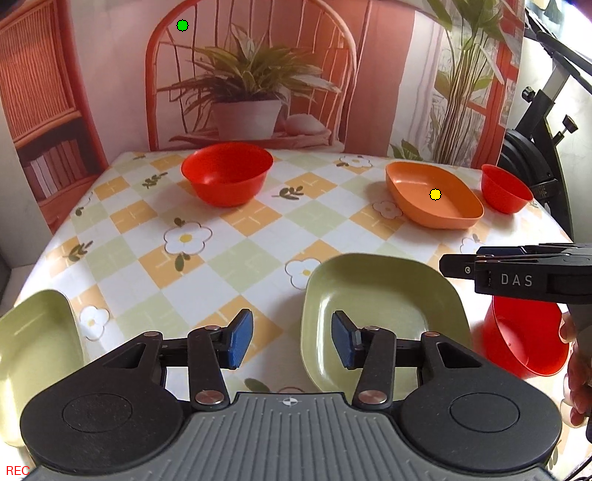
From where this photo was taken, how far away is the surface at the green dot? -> 33.2 cm
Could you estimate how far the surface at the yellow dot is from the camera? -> 39.9 cm
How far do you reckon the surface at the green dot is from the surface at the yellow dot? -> 52.0 cm
